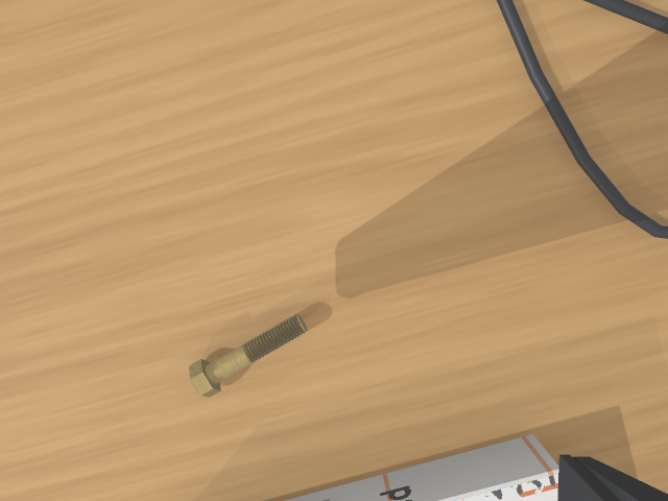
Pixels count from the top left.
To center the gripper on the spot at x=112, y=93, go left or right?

Looks like left.

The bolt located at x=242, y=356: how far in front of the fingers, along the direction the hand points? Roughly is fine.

About 2 inches.

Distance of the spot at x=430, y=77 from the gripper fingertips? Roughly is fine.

The spot at x=430, y=77 is 4 inches away.

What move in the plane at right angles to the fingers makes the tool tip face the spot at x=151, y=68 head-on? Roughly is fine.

1 inch left and 3 inches up.

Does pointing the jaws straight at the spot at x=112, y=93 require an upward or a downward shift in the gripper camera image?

It's up.

